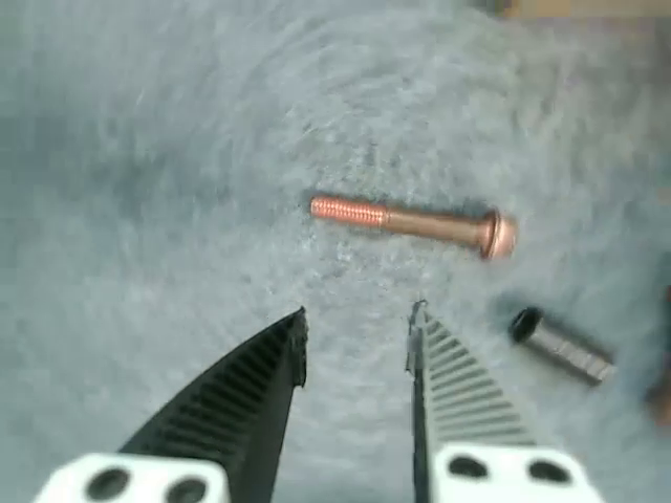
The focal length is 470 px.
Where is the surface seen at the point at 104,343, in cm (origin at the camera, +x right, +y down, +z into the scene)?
(-10.1, 4.0, 20.8)

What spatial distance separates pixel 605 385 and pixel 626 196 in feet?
0.25

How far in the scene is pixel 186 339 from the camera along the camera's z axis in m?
0.20

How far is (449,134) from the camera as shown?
175mm

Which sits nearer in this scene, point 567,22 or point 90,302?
point 567,22

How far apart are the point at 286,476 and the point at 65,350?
0.373ft

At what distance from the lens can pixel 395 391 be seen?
0.659 feet

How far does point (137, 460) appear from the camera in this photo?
0.250 ft

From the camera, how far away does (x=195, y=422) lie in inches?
3.48

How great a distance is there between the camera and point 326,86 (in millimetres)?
174

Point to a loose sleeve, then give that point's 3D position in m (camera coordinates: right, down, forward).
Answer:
[561, 344], at (0.083, 0.034, 0.175)

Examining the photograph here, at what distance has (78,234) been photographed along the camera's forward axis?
7.73 inches

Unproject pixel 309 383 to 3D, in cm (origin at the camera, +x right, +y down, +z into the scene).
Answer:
(-1.1, 5.6, 20.3)

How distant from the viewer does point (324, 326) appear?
0.20 metres

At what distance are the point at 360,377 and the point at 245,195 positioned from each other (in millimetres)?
90

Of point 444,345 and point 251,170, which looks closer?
point 444,345

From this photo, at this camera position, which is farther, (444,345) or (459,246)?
(459,246)

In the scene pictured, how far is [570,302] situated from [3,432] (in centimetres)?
26.0
